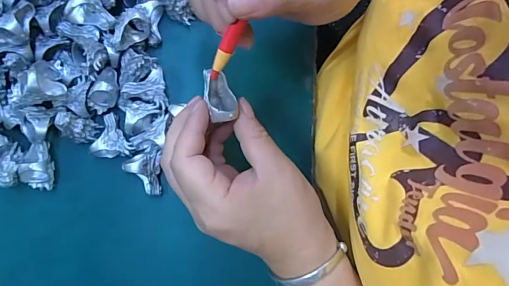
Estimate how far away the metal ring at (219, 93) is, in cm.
24.1
